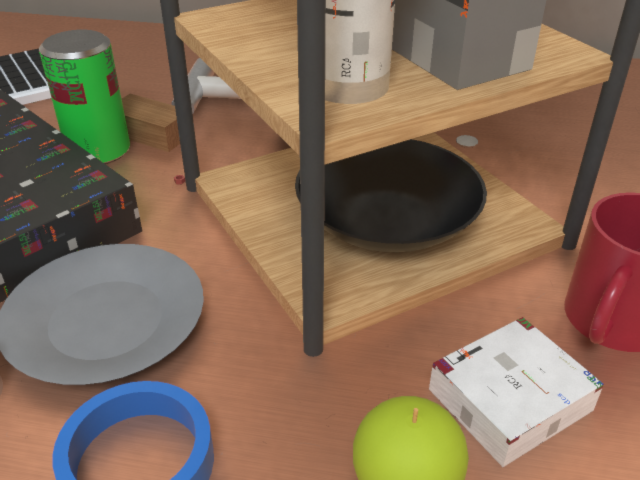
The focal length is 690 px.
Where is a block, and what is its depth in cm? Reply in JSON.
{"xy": [151, 122], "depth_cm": 72.4}
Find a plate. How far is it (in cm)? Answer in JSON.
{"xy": [100, 314], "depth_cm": 53.6}
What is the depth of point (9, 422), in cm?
46.1
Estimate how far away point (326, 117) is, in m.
0.435
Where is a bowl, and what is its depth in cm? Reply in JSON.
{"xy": [400, 197], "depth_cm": 63.7}
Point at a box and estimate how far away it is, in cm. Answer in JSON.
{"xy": [514, 389], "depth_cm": 44.7}
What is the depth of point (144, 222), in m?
0.637
